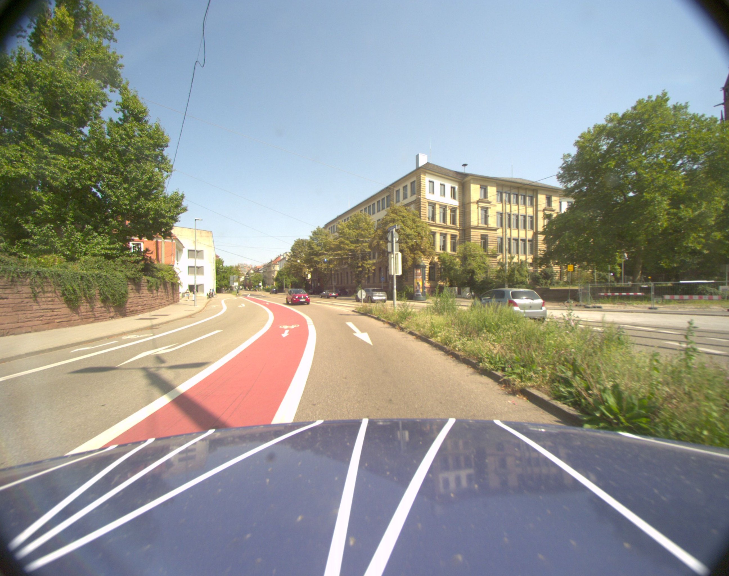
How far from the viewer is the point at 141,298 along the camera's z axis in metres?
16.9

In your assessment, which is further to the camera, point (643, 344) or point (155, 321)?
point (155, 321)

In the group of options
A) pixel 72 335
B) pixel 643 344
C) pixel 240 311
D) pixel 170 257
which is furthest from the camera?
pixel 170 257

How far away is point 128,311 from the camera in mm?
15238

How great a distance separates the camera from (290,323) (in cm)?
1281

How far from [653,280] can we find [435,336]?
101 m

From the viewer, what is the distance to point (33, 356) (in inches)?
279

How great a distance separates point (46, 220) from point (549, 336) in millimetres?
25352

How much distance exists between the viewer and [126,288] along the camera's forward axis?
14.3m

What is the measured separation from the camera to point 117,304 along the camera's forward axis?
541 inches

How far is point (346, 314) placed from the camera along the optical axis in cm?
1620

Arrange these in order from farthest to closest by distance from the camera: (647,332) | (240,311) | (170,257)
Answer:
(170,257), (240,311), (647,332)

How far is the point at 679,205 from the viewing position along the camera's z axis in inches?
908

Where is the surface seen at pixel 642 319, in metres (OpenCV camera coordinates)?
(14.36, 1.50, 13.30)

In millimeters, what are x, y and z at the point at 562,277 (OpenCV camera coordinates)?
(38378, -2598, 50047)

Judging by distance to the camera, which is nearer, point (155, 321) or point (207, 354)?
point (207, 354)

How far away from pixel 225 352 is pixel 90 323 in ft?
34.3

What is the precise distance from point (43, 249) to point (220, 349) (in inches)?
876

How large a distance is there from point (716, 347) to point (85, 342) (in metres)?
19.5

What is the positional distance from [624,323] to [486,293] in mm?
20732

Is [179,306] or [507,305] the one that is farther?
[179,306]

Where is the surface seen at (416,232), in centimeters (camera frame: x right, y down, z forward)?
(588, -681, 3000)

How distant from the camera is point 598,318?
45.0ft
